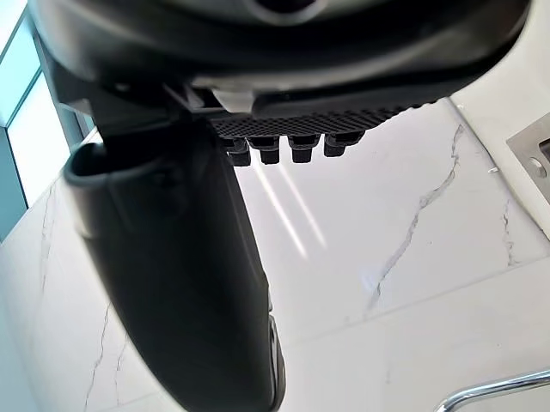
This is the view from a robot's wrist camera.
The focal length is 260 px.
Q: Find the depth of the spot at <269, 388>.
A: It's about 7.9 centimeters away.
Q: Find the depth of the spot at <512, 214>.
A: It's about 39.9 centimeters away.
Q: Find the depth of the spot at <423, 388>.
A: It's about 45.8 centimeters away.
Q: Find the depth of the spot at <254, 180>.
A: It's about 60.0 centimeters away.
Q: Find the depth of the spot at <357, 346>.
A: It's about 50.6 centimeters away.
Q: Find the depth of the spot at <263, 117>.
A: It's about 6.4 centimeters away.
